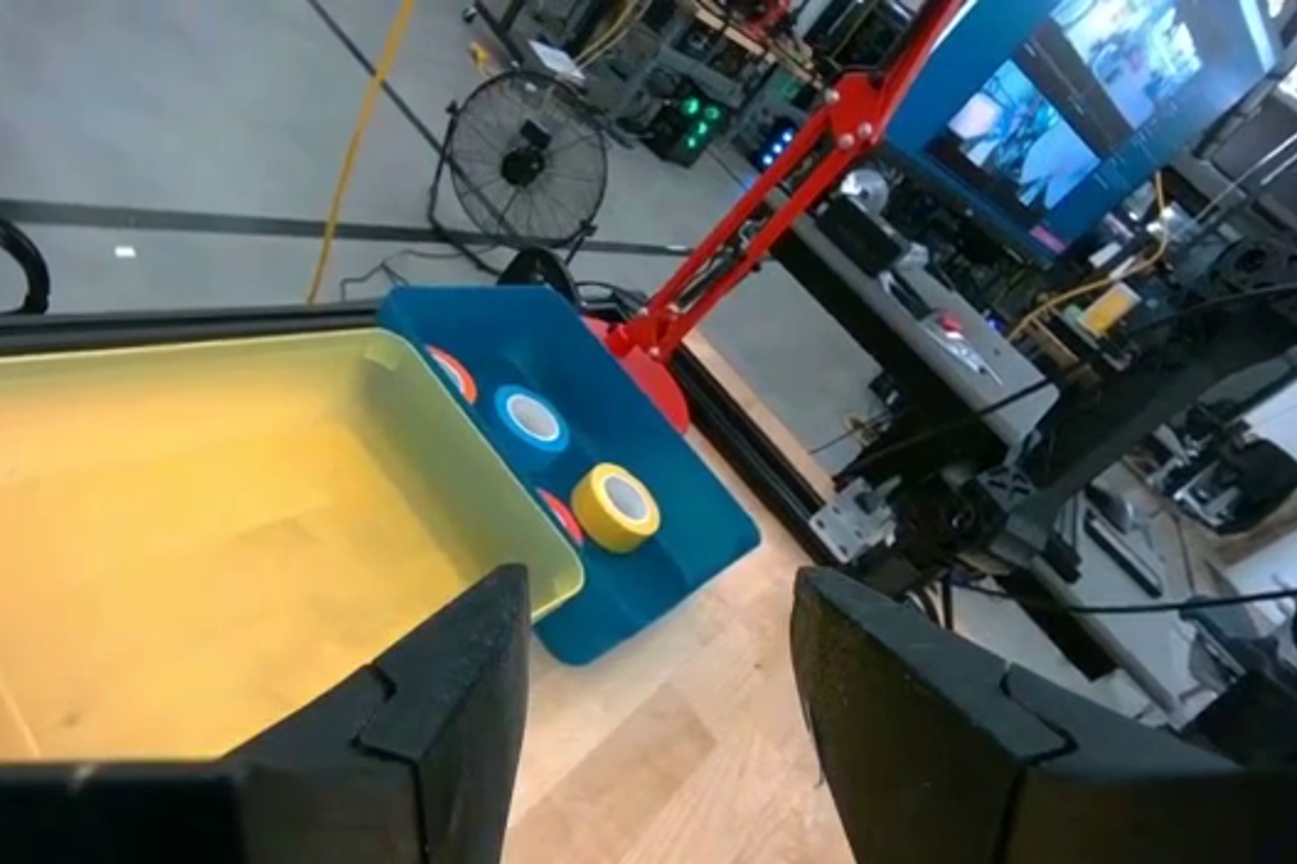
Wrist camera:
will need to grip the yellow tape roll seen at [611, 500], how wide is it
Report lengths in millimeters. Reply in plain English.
A gripper closing on the yellow tape roll seen at [611, 500] needs an opening of about 61 mm.

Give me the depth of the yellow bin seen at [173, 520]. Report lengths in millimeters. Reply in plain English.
In this image, the depth of the yellow bin seen at [173, 520] is roughly 367 mm.

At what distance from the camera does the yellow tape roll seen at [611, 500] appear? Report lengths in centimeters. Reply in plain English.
The depth of the yellow tape roll seen at [611, 500] is 54.6 cm.

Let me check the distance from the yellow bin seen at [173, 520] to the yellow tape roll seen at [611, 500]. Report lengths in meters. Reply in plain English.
The straight-line distance between the yellow bin seen at [173, 520] and the yellow tape roll seen at [611, 500] is 0.276 m.

